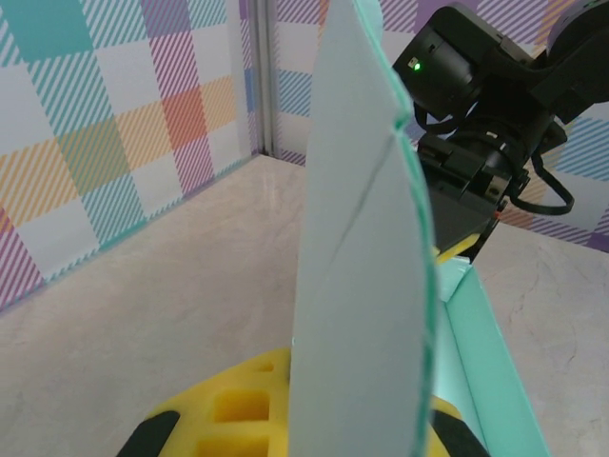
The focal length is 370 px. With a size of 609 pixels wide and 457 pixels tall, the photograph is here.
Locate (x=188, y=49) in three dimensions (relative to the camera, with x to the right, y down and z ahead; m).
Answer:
(-0.180, -0.296, 0.607)

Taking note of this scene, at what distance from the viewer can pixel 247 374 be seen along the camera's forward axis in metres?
0.076

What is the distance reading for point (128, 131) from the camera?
1.824ft

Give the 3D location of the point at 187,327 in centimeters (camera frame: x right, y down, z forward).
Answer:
(-12.9, 11.4, 43.3)

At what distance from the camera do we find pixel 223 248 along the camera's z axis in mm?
552

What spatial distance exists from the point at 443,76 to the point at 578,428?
0.337 metres

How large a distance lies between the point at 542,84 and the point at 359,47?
22.8 cm

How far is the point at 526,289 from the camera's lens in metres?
0.482

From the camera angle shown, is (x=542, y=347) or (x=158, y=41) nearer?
(x=542, y=347)

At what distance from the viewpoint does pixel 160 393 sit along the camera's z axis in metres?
0.368

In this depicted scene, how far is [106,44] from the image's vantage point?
0.490 metres

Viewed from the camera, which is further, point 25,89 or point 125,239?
point 125,239

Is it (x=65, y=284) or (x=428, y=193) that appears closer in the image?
(x=428, y=193)

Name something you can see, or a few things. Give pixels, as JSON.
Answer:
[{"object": "pale mint-blue thin-card paper box", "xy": [357, 267]}]

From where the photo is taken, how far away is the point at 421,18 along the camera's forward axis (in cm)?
58.4

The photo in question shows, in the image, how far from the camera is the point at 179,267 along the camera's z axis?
518 millimetres

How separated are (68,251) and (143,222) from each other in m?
0.127

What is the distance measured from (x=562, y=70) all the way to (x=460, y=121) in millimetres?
75
